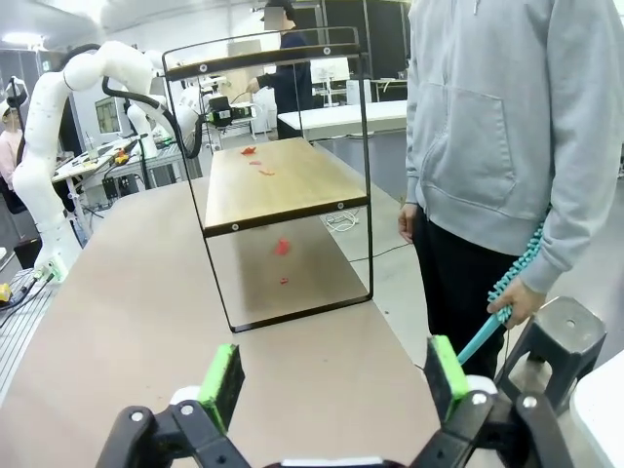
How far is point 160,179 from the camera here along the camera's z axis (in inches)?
108.96

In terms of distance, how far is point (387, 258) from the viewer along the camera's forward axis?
2.170m

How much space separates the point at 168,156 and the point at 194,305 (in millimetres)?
1968

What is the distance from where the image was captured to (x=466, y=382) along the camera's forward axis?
101mm

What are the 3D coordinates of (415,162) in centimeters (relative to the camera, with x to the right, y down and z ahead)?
(23.0, -17.5, 73.2)

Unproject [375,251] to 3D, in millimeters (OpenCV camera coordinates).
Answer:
(427, 58, 2270)

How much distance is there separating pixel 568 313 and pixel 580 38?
0.947m

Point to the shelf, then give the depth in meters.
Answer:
(284, 186), 0.481 meters

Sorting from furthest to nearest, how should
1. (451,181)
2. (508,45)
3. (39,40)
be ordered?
(39,40) → (451,181) → (508,45)

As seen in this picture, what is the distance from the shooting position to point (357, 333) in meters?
0.439

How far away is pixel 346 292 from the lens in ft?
1.709

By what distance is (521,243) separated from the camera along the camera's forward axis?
539 millimetres

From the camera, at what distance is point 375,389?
0.358m

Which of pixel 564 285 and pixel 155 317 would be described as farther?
pixel 564 285

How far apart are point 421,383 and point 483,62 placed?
470mm

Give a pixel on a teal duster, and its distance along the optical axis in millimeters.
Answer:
(509,285), 540 millimeters

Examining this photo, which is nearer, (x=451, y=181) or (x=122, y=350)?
(x=122, y=350)

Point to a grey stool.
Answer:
(558, 343)

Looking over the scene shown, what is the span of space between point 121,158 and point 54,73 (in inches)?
63.76

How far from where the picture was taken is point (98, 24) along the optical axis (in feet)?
12.838
